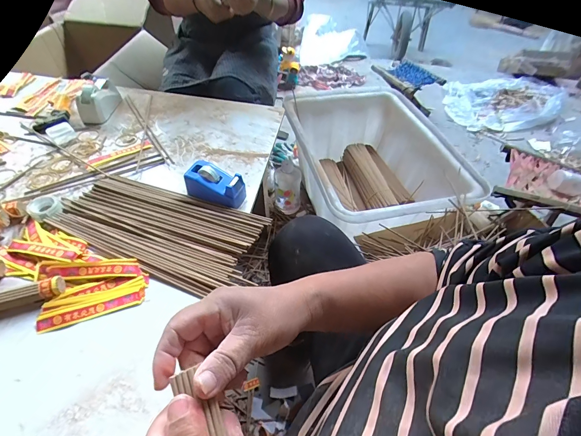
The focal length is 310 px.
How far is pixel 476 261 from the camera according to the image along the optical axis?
279 millimetres

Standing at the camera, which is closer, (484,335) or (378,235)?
(484,335)

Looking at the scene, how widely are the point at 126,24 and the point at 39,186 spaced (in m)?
0.888

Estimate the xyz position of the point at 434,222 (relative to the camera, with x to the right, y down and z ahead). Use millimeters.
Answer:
(375, 12, 804)

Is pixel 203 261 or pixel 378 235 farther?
pixel 378 235

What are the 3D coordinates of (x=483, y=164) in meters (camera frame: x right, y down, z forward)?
(0.820, -0.225, 1.308)

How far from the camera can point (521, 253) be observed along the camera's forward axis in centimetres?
22.4

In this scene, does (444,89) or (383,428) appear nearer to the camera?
(383,428)

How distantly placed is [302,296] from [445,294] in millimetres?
114

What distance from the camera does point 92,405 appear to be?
1.135 ft

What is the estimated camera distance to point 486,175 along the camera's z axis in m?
1.254

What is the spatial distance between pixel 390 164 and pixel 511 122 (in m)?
0.906

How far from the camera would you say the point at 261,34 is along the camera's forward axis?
3.385 feet

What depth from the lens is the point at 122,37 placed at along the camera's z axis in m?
1.180

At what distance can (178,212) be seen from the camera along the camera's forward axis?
524 mm

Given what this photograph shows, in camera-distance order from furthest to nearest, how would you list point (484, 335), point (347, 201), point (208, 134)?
point (347, 201) → point (208, 134) → point (484, 335)

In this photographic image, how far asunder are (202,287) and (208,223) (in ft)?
0.389

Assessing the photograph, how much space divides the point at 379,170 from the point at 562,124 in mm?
1177

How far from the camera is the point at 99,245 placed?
47.4cm

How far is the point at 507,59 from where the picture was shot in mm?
2015

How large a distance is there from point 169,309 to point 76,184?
0.325 meters

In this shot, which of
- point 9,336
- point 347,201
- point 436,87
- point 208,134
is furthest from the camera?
point 436,87

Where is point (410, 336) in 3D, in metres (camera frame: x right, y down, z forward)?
(0.089, 0.088, 0.228)
